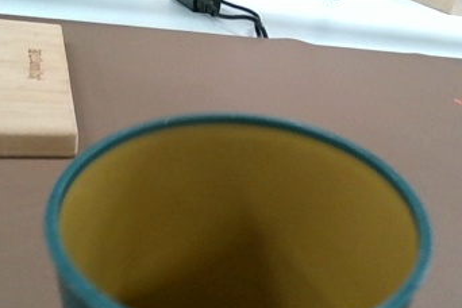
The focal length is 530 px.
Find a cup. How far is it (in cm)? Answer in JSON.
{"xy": [242, 254], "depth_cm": 15.2}
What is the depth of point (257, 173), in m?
0.139
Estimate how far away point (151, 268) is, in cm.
14.5
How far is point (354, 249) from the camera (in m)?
0.130
